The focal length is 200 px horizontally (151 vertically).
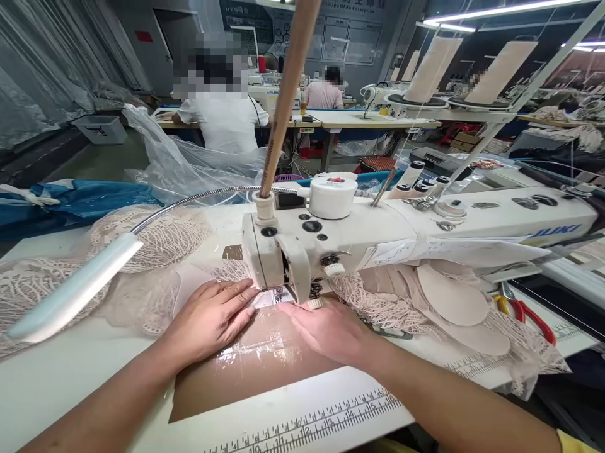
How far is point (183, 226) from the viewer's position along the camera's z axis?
406 millimetres

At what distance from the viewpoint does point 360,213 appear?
0.627ft

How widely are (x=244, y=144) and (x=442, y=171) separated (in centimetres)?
89.3

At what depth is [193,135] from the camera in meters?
1.411

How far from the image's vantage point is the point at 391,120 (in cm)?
148.6

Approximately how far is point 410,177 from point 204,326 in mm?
537

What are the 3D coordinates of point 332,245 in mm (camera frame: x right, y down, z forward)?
(25, 21, 160)

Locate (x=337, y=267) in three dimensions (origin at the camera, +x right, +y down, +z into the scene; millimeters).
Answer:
(26, 41, 146)

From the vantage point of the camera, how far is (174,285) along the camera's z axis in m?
0.290

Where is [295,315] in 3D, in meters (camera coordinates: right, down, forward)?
(-0.010, 0.158, 0.262)

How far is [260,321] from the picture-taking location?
0.957ft

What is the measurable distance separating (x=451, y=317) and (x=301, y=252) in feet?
1.087

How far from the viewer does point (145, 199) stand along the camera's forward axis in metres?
0.467

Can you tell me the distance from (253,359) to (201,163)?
56.1cm

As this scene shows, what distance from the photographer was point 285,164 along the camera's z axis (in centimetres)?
192.8

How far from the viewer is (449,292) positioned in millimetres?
301
